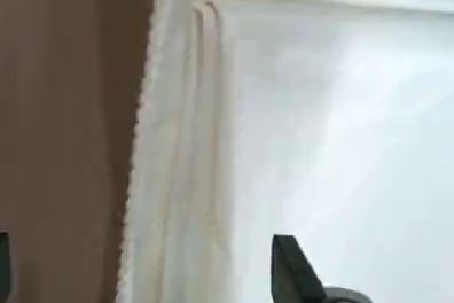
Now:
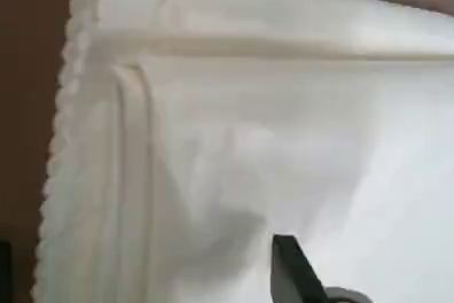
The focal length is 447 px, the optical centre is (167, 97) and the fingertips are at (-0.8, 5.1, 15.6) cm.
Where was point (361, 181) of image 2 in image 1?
[376, 105]
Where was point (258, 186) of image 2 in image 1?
[298, 100]
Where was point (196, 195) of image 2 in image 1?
[252, 104]
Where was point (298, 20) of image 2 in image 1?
out of view
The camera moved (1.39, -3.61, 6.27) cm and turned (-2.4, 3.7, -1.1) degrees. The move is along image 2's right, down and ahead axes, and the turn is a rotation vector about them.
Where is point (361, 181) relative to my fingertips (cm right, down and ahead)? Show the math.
Match in image 1: (376, 105)
Lens distortion: small
Corrected for the turn = (376, 105) rotated by (2.4, -3.7, 1.1) degrees = (342, 90)
Disparity in y = 90 - 181 = -91 px
Pixels from centre = 90 - 97 = -7 px
Depth = (focal length * move down - pixels from centre * move ahead) / disparity = (447 * (-3.61) - (-7) * 6.27) / (-91) = (-1613.67 - (-43.89)) / (-91) = -1569.78 / (-91) = 17.3 cm
Right of the camera = (x - centre x) * depth / focal length = (361 - 167) * 17.3 / 447 = 7.5 cm
Down from the camera = (y - centre y) * depth / focal length = (181 - 97) * 17.3 / 447 = 3.3 cm
Offset = (right, down, depth) - fingertips = (7.5, 3.3, 17.3) - (-0.8, 5.1, 15.6) = (8.3, -1.8, 1.7) cm
If I closed now, would that point be between the fingertips? no
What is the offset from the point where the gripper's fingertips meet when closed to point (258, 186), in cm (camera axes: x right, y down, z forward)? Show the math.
Match in image 1: (298, 100)
Lens distortion: small
Corrected for the turn = (298, 100) rotated by (2.4, -3.7, 1.1) degrees = (267, 84)
Disparity in y = 84 - 186 = -102 px
Pixels from centre = 84 - 97 = -13 px
Depth = (focal length * move down - pixels from centre * move ahead) / disparity = (447 * (-3.61) - (-13) * 6.27) / (-102) = (-1613.67 - (-81.51)) / (-102) = -1532.16 / (-102) = 15.0 cm
Right of the camera = (x - centre x) * depth / focal length = (258 - 167) * 15.0 / 447 = 3.1 cm
Down from the camera = (y - centre y) * depth / focal length = (186 - 97) * 15.0 / 447 = 3.0 cm
Offset = (right, down, depth) - fingertips = (3.1, 3.0, 15.0) - (-0.8, 5.1, 15.6) = (3.9, -2.1, -0.6) cm
If I closed now, would that point be between the fingertips? no
